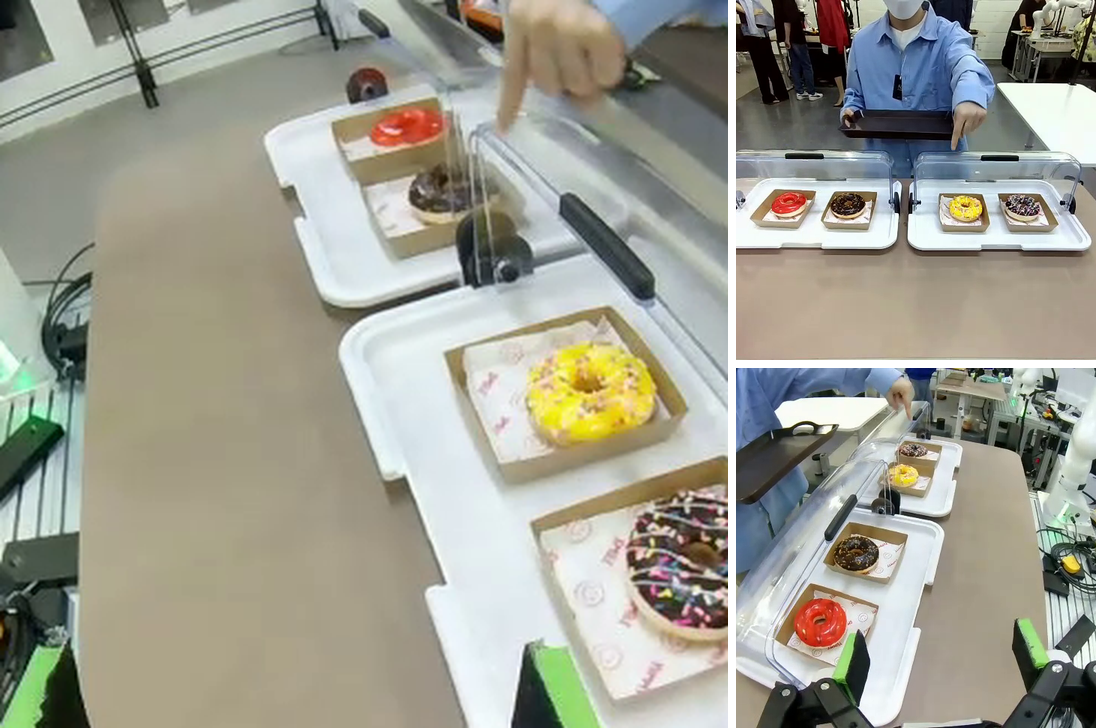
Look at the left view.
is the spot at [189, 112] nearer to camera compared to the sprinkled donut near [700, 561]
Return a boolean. False
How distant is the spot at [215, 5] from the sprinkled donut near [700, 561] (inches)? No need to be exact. The distance is about 175 inches.
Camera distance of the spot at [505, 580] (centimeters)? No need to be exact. The spot at [505, 580] sits about 49 centimeters away.
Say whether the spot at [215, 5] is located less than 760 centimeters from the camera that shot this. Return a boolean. True
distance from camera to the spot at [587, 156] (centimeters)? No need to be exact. Its depth is about 49 centimeters.
